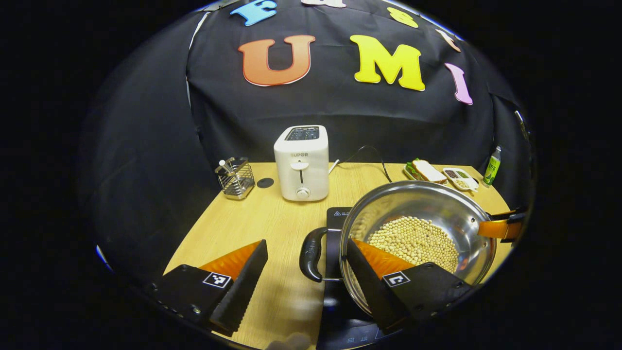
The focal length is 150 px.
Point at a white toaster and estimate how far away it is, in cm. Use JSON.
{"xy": [301, 145], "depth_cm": 30.4}
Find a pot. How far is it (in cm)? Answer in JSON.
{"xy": [422, 200], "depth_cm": 21.7}
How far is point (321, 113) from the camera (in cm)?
52.6
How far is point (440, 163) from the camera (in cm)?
60.5
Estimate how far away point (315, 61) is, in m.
0.413
